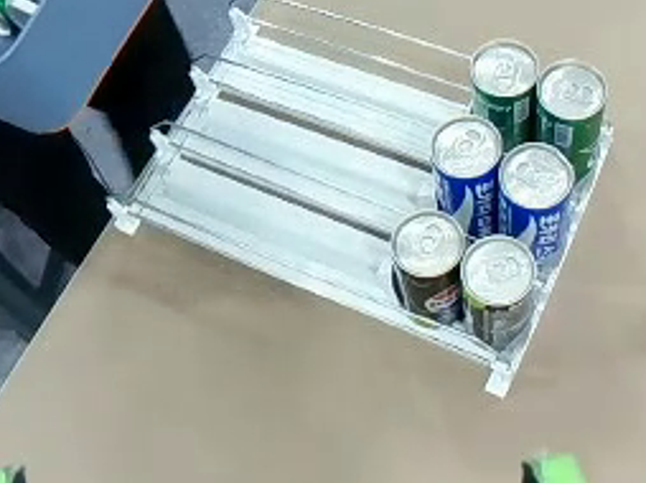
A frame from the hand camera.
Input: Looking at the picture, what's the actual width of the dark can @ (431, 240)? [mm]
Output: 44mm
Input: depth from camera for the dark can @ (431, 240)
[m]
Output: 0.632m
